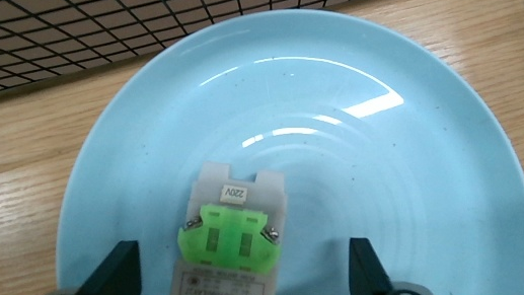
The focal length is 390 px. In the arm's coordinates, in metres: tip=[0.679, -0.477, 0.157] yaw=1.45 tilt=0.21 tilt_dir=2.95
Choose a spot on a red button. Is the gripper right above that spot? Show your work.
Red button: at (229, 246)
Spot straight below the gripper: (246, 251)
Error right in the image ≈ -0.005 m
Error up in the image ≈ 0.007 m
Image right, in the arm's axes = (cos(yaw), sin(yaw)) = (cos(1.45), sin(1.45)) = (0.121, 0.993)
Image up, in the arm's axes = (-sin(yaw), cos(yaw)) = (-0.993, 0.121)
Move = error right × image right + error up × image up = -0.005 × (0.121, 0.993) + 0.007 × (-0.993, 0.121) = (-0.008, -0.004) m
Target = tip + move = (0.679, -0.477) + (-0.008, -0.004) = (0.671, -0.481) m
Length of the move = √((-0.008)² + (-0.004)²) = 0.009 m
Lined up (within 0.02 m)? 0.009 < 0.02, so yes
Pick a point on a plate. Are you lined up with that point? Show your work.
Plate: at (399, 159)
Spot straight below the gripper: (246, 251)
Error right in the image ≈ 0.067 m
Error up in the image ≈ 0.036 m
Image right, in the arm's axes = (cos(yaw), sin(yaw)) = (cos(1.45), sin(1.45)) = (0.121, 0.993)
Image up, in the arm's axes = (-sin(yaw), cos(yaw)) = (-0.993, 0.121)
Move = error right × image right + error up × image up = 0.067 × (0.121, 0.993) + 0.036 × (-0.993, 0.121) = (-0.028, 0.071) m
Target = tip + move = (0.679, -0.477) + (-0.028, 0.071) = (0.651, -0.406) m
Length of the move = √((-0.028)² + 0.071²) = 0.076 m
Lined up (within 0.02 m)? 0.076 ≥ 0.02, so no
